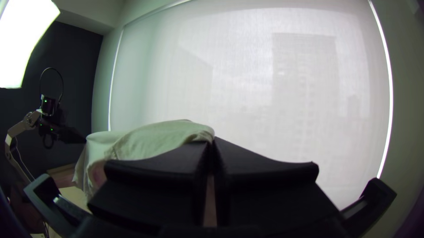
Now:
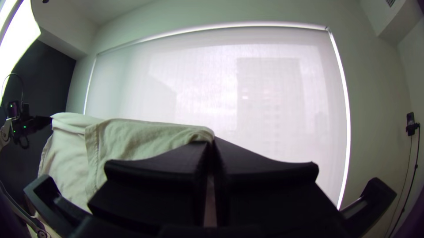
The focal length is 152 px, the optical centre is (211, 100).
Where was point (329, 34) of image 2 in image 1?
[369, 3]
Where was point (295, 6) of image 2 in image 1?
out of view
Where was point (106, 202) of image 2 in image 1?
on the gripper
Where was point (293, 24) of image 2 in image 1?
out of view
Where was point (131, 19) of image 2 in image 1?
out of view
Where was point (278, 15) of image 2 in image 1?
out of view
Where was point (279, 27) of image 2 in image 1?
out of view
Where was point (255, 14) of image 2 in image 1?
out of view
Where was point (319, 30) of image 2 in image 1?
out of view
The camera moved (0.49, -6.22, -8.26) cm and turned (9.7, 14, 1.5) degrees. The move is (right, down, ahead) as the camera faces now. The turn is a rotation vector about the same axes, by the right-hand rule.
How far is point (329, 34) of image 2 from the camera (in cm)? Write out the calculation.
Match in image 1: (369, 3)
Lens distortion: too large to triangulate
Depth by eye ≈ 66.9 cm
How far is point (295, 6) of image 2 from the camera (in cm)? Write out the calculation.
Match in image 1: out of view, so can't triangulate
Depth by eye ≈ 75.1 cm
